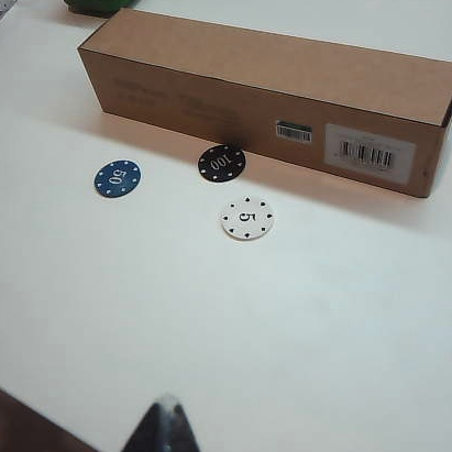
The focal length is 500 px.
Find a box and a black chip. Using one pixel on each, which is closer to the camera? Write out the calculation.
Box: at (359, 113), depth ~ 32.5 cm
Black chip: at (222, 163), depth ~ 40.3 cm
Comparison: 32.5 < 40.3
Answer: box
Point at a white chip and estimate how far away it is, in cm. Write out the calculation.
Location: (246, 218)
Edges: (224, 227), (271, 210)
Size in the image = sqrt((271 - 224)**2 + (227 - 210)**2) = 50 px
Actual size ~ 3.7 cm
Depth = focal length * actual size / size in the image = 500 * 3.7 / 50 = 37.0 cm
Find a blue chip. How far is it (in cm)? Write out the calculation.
Location: (120, 176)
Edges: (97, 189), (139, 168)
Size in the image = sqrt((139 - 97)**2 + (189 - 168)**2) = 47 px
Actual size ~ 3.8 cm
Depth = focal length * actual size / size in the image = 500 * 3.8 / 47 = 40.4 cm
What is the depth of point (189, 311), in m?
0.328
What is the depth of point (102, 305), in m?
0.341
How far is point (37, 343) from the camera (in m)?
0.332
